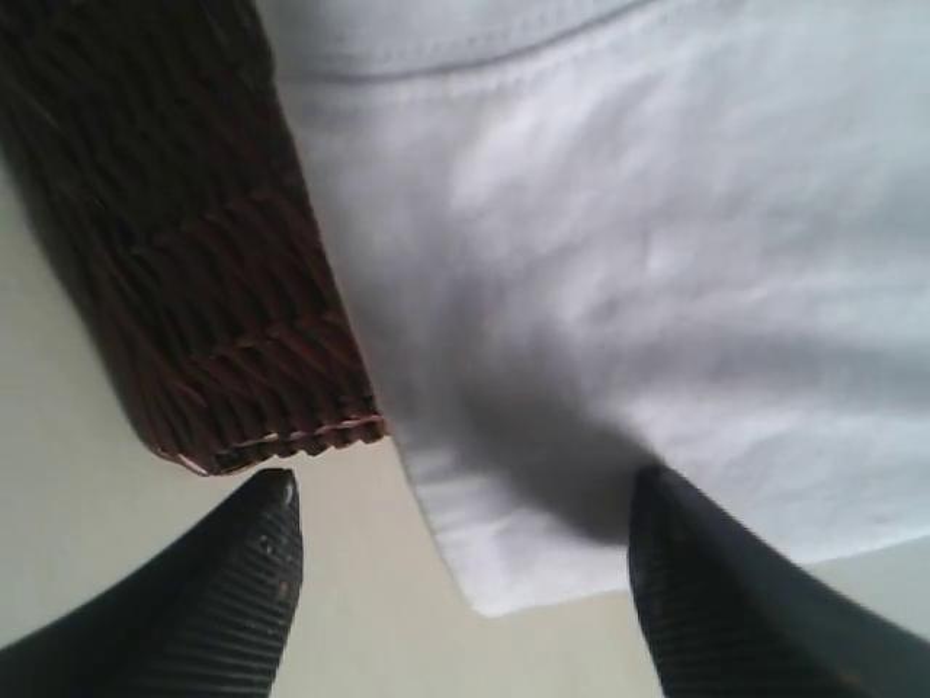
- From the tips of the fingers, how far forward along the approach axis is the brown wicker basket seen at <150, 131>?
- 13.3 centimetres.
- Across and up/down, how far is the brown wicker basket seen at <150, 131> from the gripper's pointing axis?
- 9.8 centimetres left, then 5.0 centimetres up.
